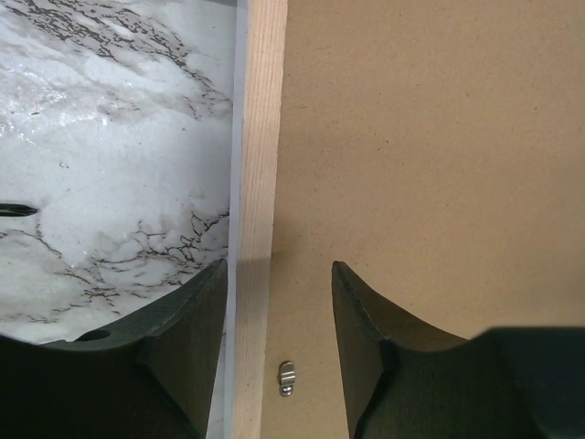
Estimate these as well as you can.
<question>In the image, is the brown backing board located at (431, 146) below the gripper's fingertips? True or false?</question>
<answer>false</answer>
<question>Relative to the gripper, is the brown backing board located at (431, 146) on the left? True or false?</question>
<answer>false</answer>
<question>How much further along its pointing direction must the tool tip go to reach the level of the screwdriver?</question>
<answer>18 mm</answer>
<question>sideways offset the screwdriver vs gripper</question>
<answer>112 mm to the left</answer>
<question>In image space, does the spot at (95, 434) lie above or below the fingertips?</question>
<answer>below</answer>
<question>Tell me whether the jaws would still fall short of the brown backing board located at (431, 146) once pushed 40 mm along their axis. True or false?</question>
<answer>true</answer>
